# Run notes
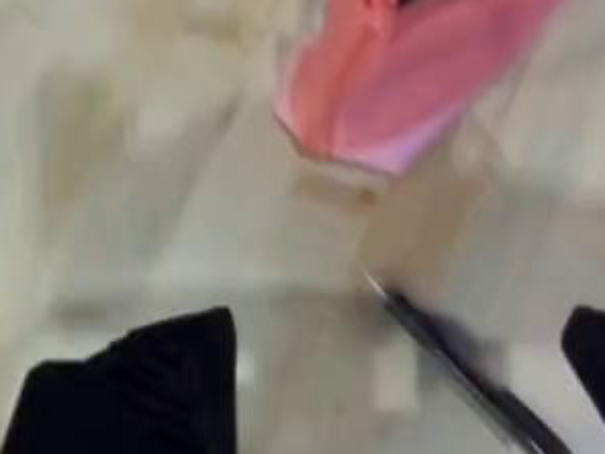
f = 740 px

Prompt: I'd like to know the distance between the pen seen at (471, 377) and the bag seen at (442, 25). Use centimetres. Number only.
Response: 16.8

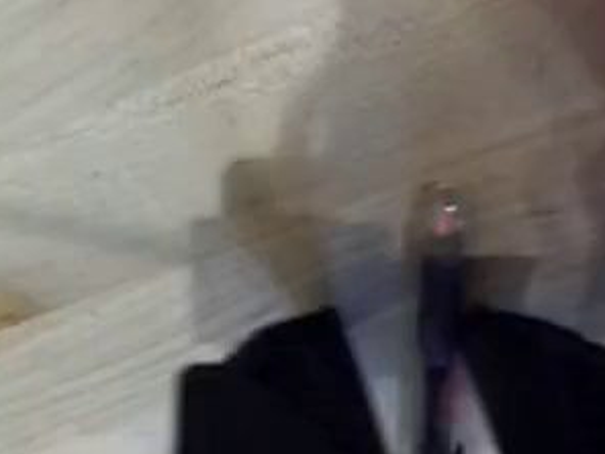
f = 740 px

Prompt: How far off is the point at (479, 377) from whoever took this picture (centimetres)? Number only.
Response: 18.9

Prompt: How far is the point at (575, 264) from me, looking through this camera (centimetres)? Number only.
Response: 20.6

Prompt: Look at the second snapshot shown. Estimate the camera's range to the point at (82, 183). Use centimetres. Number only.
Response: 17.8

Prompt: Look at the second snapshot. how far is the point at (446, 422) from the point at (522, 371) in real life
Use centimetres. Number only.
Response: 4.0

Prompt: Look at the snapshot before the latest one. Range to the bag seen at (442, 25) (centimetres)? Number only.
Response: 33.0

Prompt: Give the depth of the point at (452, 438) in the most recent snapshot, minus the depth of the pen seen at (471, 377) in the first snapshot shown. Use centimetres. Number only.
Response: -16.2

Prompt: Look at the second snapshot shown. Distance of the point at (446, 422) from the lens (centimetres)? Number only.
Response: 21.0

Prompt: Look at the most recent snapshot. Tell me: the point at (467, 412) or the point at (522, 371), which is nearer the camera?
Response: point at (522, 371)

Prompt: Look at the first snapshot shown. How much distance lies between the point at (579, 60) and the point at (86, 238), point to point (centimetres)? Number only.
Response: 28.0

